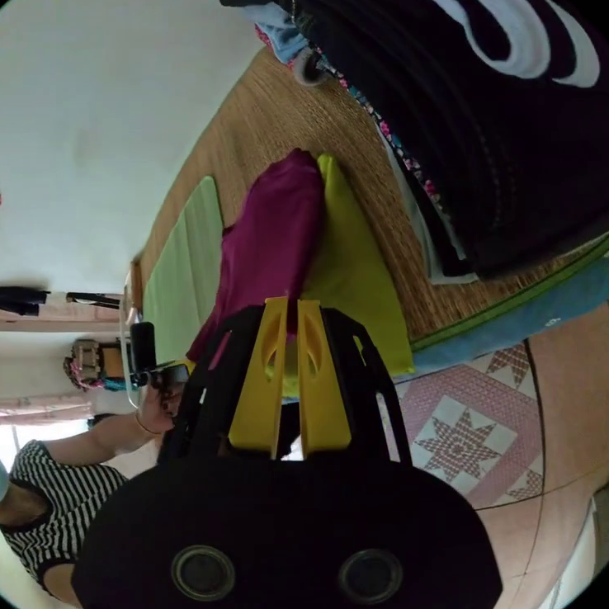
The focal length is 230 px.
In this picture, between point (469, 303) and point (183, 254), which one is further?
point (183, 254)

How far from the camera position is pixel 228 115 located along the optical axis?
26.78 inches

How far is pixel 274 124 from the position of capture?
0.504 meters

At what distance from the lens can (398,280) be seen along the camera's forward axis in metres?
0.317

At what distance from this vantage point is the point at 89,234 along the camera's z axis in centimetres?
111.4

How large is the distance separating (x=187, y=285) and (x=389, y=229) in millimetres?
756

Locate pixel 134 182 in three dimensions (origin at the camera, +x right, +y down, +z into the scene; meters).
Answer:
(-0.917, -0.675, 0.955)

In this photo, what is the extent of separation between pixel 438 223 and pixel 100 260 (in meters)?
2.142

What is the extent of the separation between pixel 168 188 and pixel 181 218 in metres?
0.409

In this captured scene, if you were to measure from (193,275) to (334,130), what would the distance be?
65.2 cm

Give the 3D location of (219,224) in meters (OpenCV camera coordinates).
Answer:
(-0.259, -0.247, 0.660)

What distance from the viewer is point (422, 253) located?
0.953 ft

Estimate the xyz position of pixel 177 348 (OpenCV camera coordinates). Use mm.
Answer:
(-544, 188, 886)

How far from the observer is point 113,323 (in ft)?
9.204

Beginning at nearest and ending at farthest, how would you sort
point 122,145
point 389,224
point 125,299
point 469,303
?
1. point 469,303
2. point 389,224
3. point 122,145
4. point 125,299

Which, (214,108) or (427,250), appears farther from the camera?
(214,108)

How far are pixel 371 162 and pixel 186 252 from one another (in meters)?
0.773

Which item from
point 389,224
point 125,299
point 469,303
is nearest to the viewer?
point 469,303

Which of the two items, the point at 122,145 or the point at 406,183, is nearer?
the point at 406,183

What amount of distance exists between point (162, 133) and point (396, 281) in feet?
3.828

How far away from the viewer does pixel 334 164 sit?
356 mm

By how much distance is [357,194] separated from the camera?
35.9 cm

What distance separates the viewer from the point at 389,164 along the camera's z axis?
31.5cm
